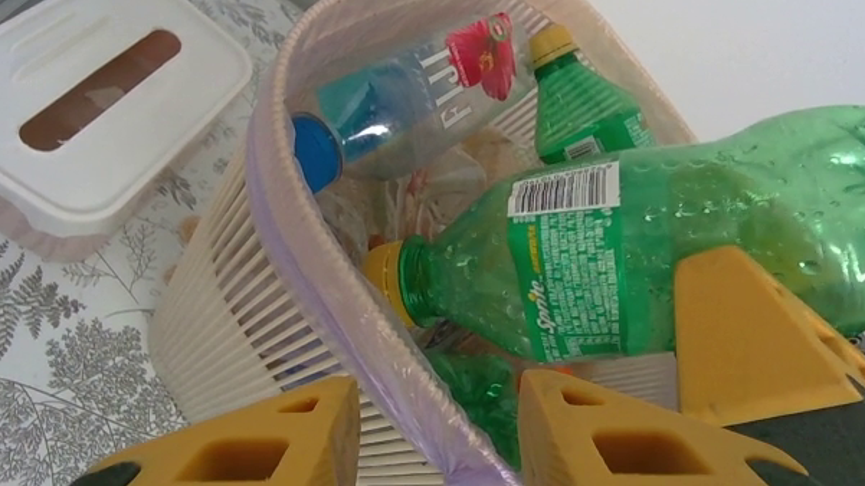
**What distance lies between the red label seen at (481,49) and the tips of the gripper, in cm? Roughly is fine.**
20

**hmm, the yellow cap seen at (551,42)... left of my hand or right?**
right

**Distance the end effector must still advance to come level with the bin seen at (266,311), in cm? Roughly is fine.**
10

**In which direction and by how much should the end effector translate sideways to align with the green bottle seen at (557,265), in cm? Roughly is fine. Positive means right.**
+3

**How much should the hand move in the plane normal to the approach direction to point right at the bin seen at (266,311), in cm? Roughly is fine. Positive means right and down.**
-6, +6

